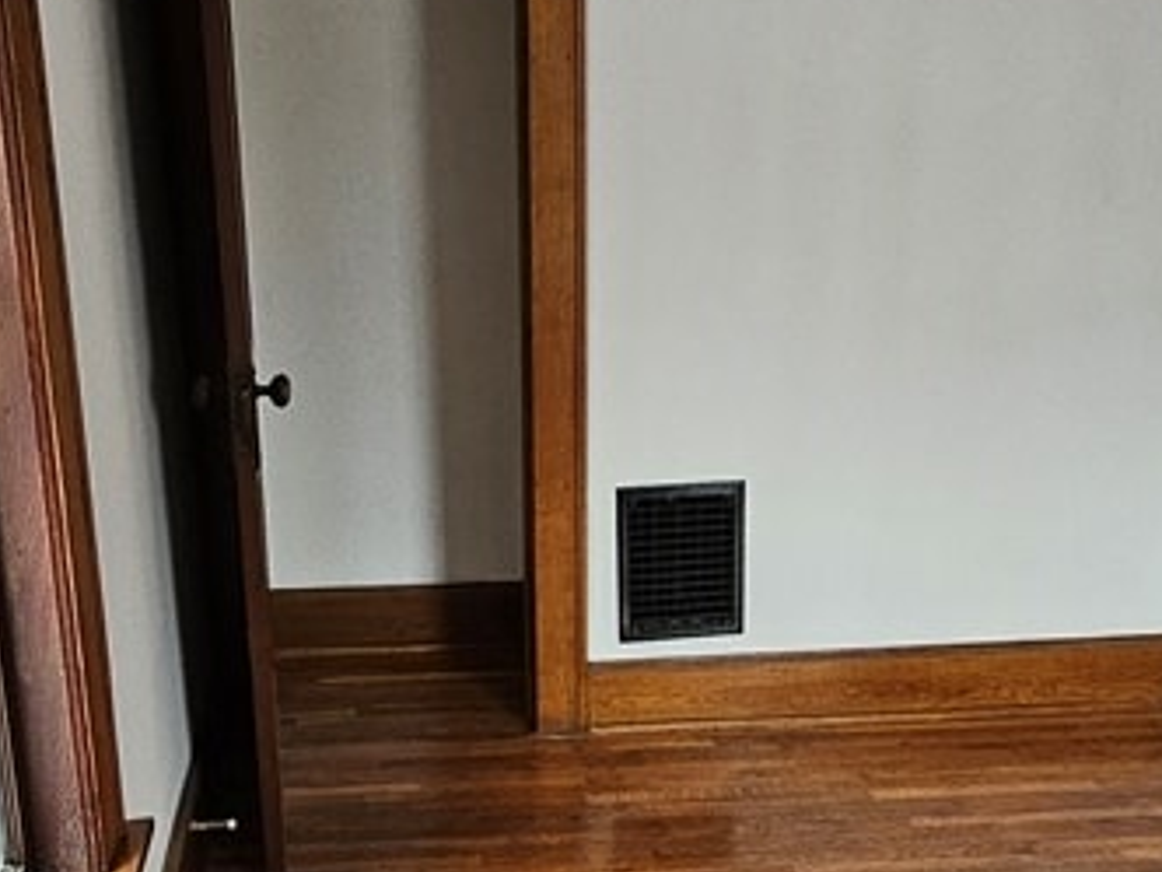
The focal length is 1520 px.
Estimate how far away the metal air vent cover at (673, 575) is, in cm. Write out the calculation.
Edges: (680, 485), (680, 645)
Actual span: about 34.0 cm
Apparent span = 645 - 485 = 160 px
Depth = focal length * actual span / apparent span = 1520 * 34.0 / 160 = 323.0 cm
